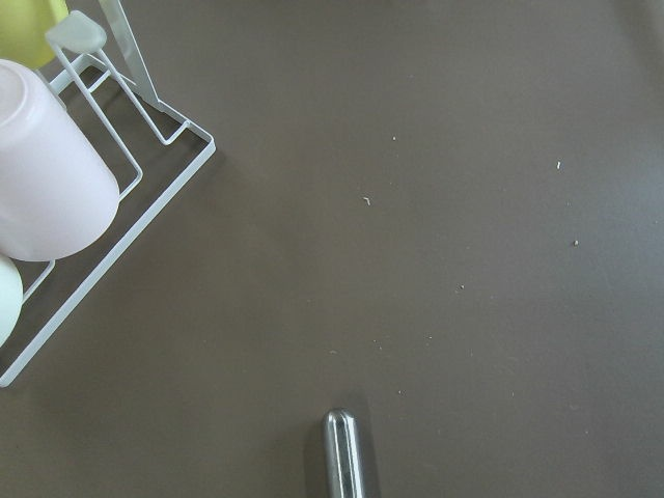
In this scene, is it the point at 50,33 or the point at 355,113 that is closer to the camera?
the point at 50,33

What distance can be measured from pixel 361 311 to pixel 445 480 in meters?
0.130

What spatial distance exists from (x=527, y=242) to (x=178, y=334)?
0.283 m

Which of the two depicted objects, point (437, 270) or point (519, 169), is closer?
point (437, 270)

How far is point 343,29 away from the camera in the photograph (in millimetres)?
440

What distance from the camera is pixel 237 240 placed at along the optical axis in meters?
0.369

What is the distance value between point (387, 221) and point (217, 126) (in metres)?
0.160

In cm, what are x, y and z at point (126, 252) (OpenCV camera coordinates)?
(-15.2, 0.1, 35.6)

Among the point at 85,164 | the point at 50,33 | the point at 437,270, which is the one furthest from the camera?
the point at 437,270

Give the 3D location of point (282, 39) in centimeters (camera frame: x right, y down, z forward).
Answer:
(-4.4, -18.9, 43.0)

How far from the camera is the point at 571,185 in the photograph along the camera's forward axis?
1.372 ft

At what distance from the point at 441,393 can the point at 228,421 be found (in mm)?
152

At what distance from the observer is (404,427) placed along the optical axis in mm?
342

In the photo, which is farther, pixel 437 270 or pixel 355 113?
pixel 355 113

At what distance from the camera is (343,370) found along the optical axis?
349 millimetres

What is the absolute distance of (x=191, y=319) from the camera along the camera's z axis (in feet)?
1.140

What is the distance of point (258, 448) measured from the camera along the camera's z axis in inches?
12.87

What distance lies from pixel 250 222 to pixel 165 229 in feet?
0.209

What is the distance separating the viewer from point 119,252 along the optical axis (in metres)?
0.353

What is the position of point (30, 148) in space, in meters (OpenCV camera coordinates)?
(-0.134, -0.046, 0.213)

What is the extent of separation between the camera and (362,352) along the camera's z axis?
1.163 feet

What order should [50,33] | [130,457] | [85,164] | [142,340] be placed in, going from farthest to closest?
[142,340], [130,457], [85,164], [50,33]

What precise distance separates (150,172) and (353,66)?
19.7 centimetres
